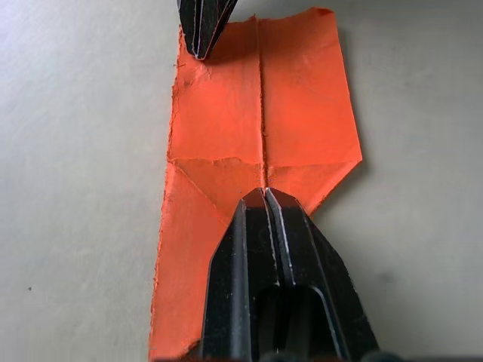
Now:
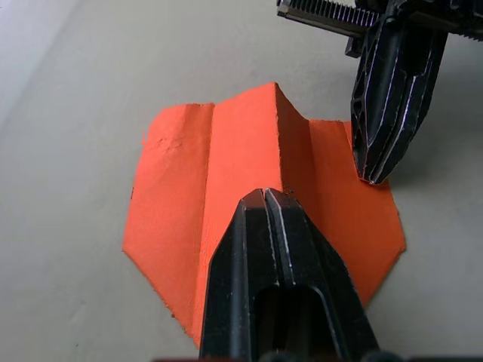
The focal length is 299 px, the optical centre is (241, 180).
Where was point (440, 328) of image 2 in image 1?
[346, 206]
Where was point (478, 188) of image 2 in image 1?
[431, 58]
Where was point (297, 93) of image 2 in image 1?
out of view
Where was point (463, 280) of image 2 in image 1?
[386, 158]
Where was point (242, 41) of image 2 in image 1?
out of view
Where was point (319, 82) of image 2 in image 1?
out of view
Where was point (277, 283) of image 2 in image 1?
on the gripper
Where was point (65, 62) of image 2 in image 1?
out of view
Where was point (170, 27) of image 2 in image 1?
out of view
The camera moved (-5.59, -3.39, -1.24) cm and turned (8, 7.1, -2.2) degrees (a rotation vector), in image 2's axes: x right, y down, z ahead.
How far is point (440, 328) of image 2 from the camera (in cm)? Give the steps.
Same point in image 1: (346, 206)
Lens distortion: small
With the camera's turn undone = (346, 206) rotated by (-8, -7.1, 2.2) degrees = (306, 251)
Disparity in x = 306 - 440 = -134 px
Pixels from centre = 306 - 241 = 65 px
Depth = (focal length · move right - pixels from centre · move ahead) / disparity = (299 · (-5.59) - 65 · (-1.24)) / (-134) = (-1671.41 - (-80.6)) / (-134) = -1590.81 / (-134) = 11.9 cm
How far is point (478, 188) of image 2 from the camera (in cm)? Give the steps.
Same point in image 1: (431, 58)
Lens distortion: too large to triangulate
Depth by eye ≈ 14.8 cm
